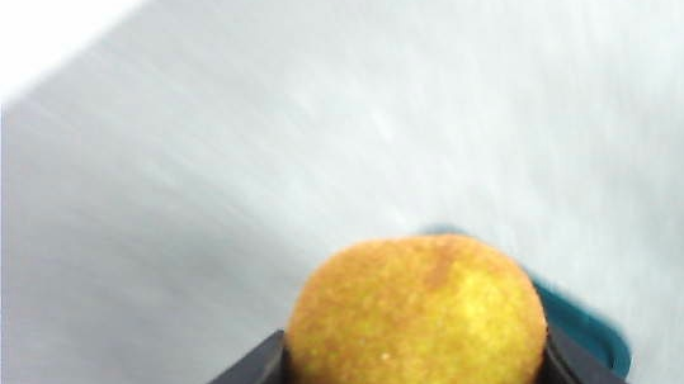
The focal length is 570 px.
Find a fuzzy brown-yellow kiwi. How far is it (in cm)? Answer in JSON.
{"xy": [415, 335], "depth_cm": 9.8}
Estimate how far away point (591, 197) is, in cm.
46.4
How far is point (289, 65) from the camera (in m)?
0.522
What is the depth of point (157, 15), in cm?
54.4
